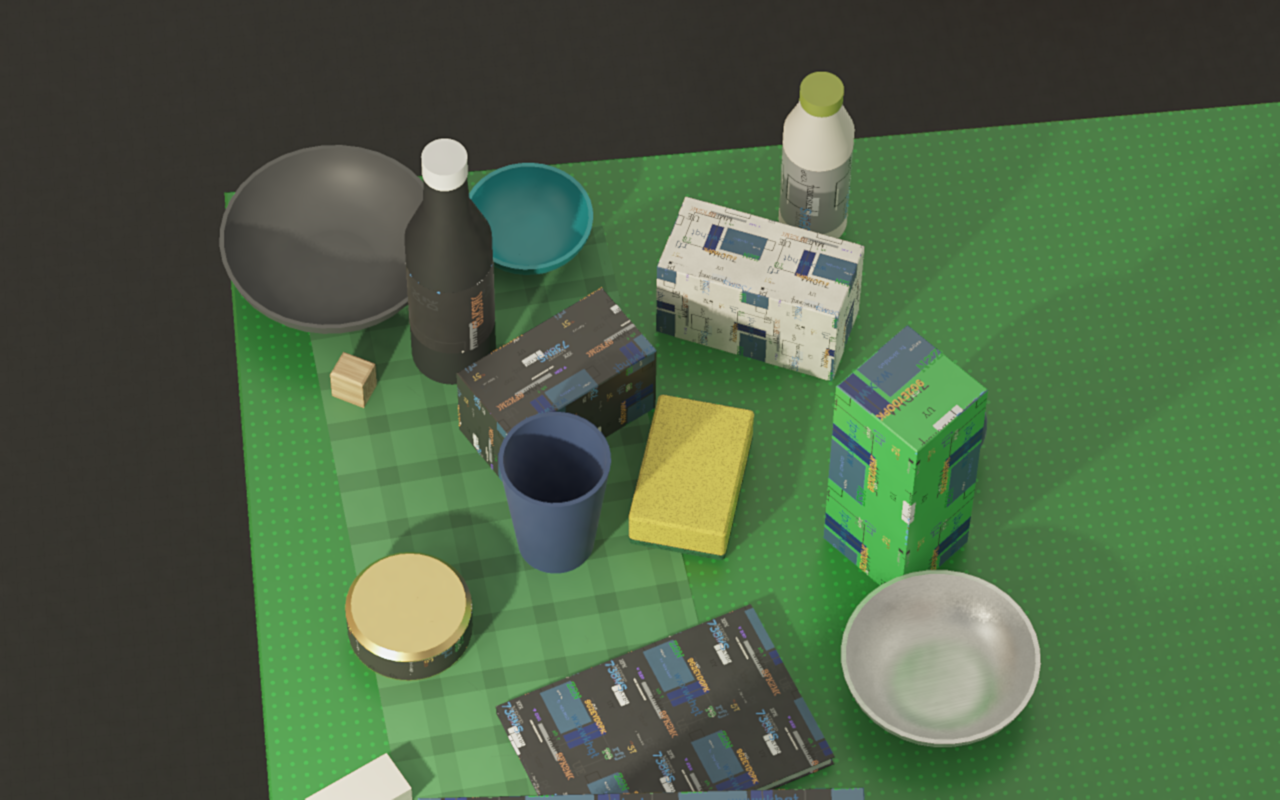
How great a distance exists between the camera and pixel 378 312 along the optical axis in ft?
10.272

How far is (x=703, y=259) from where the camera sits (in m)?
3.075

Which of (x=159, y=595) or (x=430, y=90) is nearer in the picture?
(x=159, y=595)

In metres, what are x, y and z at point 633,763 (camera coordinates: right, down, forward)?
(-0.004, 0.241, 2.940)

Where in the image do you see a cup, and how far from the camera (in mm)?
(555,488), 3037 mm

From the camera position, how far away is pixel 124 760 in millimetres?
3726

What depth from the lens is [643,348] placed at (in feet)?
9.985

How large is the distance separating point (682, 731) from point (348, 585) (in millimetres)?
257

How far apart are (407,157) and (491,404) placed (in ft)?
3.539

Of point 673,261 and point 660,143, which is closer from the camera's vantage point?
point 673,261

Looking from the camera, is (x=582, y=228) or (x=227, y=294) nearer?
(x=582, y=228)

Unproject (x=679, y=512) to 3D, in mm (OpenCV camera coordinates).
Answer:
(27, 77, 3018)

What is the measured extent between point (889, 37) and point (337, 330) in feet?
3.869

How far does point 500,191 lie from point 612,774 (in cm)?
47.8

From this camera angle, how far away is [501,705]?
296.3 centimetres

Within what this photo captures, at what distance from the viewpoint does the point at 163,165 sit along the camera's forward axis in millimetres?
4059

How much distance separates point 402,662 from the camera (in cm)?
295.9

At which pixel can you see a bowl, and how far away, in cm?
(940,658), 299.3 cm

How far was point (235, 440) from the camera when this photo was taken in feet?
12.791
